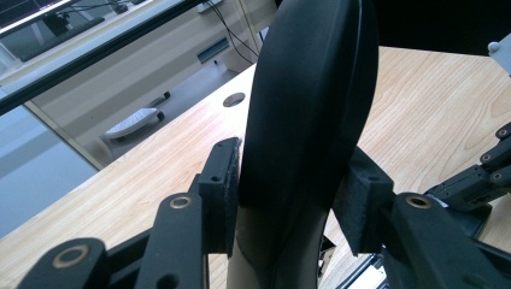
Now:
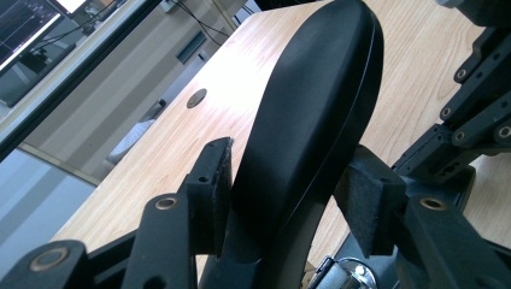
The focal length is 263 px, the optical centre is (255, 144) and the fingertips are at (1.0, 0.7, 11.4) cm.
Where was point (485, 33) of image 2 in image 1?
out of view
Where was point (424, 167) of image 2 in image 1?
[460, 195]
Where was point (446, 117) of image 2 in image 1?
[486, 161]
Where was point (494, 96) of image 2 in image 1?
out of view
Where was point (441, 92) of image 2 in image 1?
[468, 144]
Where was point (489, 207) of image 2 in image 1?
[501, 237]
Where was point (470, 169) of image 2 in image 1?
[489, 206]
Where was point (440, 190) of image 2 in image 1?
[465, 217]
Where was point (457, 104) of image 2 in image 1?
[497, 153]
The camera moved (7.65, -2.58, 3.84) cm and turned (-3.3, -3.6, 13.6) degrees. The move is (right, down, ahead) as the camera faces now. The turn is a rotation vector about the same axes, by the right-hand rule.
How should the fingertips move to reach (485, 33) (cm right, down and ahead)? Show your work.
In image 1: out of view, so can't triangulate
Depth ≈ 13.2 cm
Right of the camera = (x - centre x) · depth / focal length = (485 - 255) · 13.2 / 263 = 11.5 cm
Down from the camera = (y - centre y) · depth / focal length = (33 - 144) · 13.2 / 263 = -5.6 cm
From the fingertips = (right, down, depth) - fingertips = (11.5, -5.6, 13.2) - (1.0, 0.7, 11.4) = (10.5, -6.3, 1.8) cm
Between the fingers? no
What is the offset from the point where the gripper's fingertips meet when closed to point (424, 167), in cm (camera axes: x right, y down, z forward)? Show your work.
In image 1: (460, 195)
Lens distortion: small
With the camera's turn undone = (460, 195) rotated by (3.3, 3.6, -13.6) degrees = (492, 128)
Disparity in x = 492 - 424 = 68 px
Pixels from centre = 492 - 255 = 237 px
Depth = (focal length · move right - pixels from centre · move ahead) / disparity = (263 · 7.65 - 237 · 3.84) / 68 = (2011.95 - 910.08) / 68 = 1101.87 / 68 = 16.2 cm
Right of the camera = (x - centre x) · depth / focal length = (424 - 255) · 16.2 / 263 = 10.4 cm
Down from the camera = (y - centre y) · depth / focal length = (167 - 144) · 16.2 / 263 = 1.4 cm
From the fingertips = (right, down, depth) - fingertips = (10.4, 1.4, 16.2) - (1.0, 0.7, 11.4) = (9.4, 0.7, 4.8) cm
Between the fingers? no
